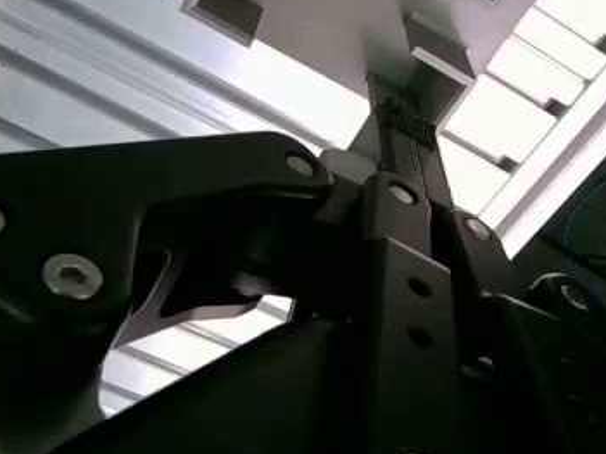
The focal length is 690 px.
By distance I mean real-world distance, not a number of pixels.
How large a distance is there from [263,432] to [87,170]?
4.5cm

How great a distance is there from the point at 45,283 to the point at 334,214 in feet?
0.183

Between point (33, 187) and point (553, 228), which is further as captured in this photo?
point (553, 228)

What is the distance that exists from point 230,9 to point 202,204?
217 millimetres

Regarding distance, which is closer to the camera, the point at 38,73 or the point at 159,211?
the point at 159,211

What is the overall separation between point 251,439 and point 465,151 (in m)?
0.315

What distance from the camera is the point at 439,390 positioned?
0.079m

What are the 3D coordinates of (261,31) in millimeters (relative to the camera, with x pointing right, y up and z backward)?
(-20, 93, -324)

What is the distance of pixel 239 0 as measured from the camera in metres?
0.309

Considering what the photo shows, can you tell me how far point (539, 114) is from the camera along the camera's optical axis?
348 mm

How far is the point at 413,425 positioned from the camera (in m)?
0.072

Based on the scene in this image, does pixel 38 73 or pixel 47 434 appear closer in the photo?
pixel 47 434

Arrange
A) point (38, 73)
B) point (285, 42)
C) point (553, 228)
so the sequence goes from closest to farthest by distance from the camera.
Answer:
point (285, 42), point (38, 73), point (553, 228)

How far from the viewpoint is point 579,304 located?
113 mm

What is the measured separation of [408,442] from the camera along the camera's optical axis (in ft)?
0.230

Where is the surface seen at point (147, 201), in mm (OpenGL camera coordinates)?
(-21, 4, -94)

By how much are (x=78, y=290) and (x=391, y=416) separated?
37 millimetres

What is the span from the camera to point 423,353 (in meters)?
0.084

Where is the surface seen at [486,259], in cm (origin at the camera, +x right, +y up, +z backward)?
(3.3, -0.6, -12.1)

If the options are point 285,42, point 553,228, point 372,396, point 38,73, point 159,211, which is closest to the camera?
point 372,396

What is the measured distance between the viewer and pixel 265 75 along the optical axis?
34.2 centimetres

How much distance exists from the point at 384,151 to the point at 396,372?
0.083 m

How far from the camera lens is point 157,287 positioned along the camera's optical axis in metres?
0.109
